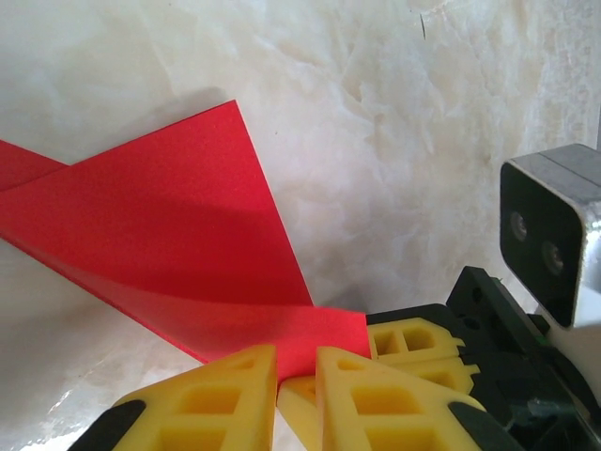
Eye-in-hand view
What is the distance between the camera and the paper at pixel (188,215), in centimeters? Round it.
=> 11 cm
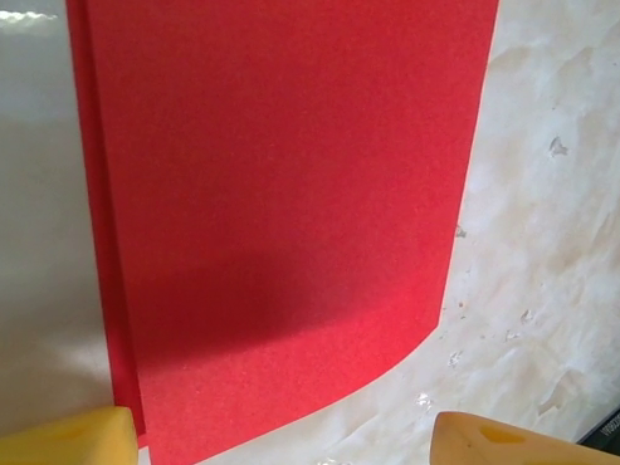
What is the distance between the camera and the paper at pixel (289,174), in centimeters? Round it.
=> 10 cm
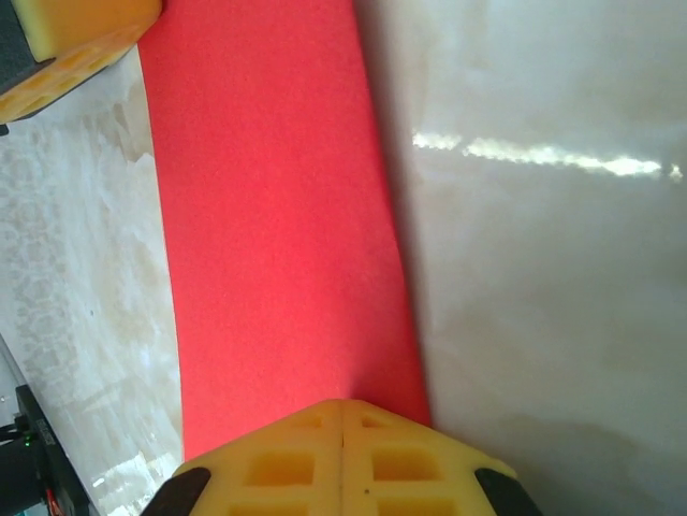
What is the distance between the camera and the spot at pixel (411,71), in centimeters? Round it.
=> 7 cm
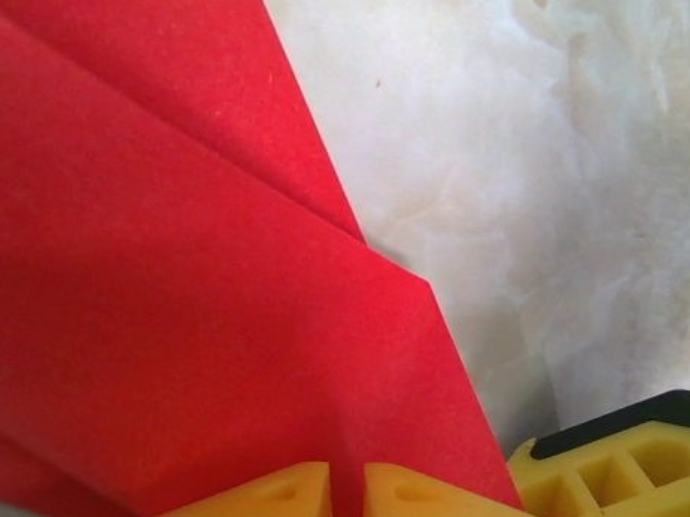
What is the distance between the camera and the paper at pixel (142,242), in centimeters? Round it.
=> 7 cm
